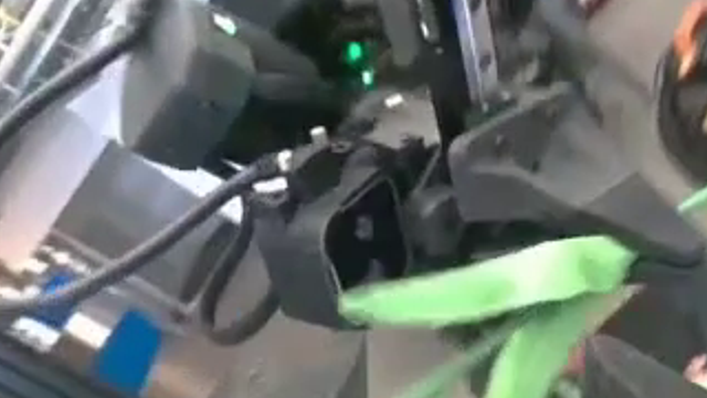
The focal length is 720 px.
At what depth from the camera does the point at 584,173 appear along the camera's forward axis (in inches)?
8.81

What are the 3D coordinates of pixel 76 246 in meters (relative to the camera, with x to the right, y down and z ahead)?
(-1.901, 0.336, 5.088)

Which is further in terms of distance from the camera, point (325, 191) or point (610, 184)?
point (325, 191)

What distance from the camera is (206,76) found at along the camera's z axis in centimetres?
27.2

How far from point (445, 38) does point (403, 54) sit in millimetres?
15

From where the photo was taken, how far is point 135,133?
11.08 inches

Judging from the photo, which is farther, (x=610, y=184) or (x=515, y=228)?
(x=515, y=228)

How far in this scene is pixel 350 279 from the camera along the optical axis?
0.815ft

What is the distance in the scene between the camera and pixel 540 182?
224 millimetres

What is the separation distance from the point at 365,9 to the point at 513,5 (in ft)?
0.277

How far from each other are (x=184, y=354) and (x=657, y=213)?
5.097m

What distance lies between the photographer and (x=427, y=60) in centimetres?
23.8

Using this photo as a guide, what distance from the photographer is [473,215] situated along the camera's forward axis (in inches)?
9.69

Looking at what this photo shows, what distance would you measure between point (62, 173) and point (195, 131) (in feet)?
17.095

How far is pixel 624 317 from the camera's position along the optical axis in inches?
81.79

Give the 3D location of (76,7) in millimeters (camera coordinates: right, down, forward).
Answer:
(-1762, -1216, 4794)

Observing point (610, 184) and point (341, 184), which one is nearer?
point (610, 184)

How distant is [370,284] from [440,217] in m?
0.034

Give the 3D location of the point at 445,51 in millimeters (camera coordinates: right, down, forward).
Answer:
(31, -48, 238)

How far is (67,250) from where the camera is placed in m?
5.054

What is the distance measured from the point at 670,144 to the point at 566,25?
1.249 metres
